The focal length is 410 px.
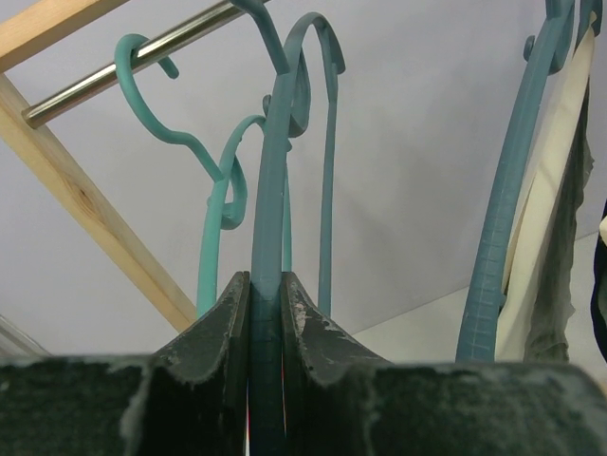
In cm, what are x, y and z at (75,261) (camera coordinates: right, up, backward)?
(-31.0, -4.6, -53.2)

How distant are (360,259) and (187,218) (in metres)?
0.264

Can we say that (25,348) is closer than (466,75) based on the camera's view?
No

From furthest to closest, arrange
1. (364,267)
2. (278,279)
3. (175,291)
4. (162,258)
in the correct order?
(364,267) → (162,258) → (175,291) → (278,279)

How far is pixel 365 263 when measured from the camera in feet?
2.077

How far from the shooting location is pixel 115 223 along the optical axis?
0.792ft

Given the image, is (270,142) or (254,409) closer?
(254,409)

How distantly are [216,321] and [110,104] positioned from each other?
0.428 metres

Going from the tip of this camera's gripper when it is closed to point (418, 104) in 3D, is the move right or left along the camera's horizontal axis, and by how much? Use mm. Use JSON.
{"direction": "right", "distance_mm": 153}

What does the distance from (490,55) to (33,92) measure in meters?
0.520

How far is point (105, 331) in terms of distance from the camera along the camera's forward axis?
0.607m

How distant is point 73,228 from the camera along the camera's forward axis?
50.7 cm

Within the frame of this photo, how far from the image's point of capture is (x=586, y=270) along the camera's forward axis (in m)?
0.636

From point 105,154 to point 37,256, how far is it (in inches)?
7.13

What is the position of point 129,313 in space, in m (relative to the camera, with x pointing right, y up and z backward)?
(-0.262, -0.128, -0.596)

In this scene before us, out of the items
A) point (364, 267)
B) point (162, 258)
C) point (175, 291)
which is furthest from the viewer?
point (364, 267)

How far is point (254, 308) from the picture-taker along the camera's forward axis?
121 mm

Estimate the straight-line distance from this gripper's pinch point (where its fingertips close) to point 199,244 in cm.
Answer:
42.9

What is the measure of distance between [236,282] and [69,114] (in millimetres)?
415

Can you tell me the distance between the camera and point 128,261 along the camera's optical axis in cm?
24.2

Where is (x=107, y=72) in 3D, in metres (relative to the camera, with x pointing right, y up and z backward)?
(-0.093, 0.074, -0.187)

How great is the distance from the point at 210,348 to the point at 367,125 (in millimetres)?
470

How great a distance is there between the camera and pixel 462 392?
3.3 cm

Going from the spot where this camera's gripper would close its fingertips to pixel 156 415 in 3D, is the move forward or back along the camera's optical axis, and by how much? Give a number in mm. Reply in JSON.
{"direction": "back", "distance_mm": 111}

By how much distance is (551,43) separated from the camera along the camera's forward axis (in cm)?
20.7

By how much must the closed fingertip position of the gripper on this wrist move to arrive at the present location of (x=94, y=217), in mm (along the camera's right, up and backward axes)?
(-105, 25, -74)

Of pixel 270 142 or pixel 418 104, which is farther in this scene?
pixel 418 104
